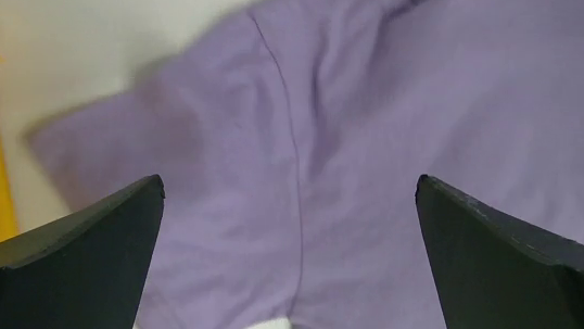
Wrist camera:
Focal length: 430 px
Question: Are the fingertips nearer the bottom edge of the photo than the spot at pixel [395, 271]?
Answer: No

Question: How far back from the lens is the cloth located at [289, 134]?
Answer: 0.312 meters

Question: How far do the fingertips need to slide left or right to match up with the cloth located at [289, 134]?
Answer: Left: 0.003 meters

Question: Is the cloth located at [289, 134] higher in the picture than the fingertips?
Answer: Yes

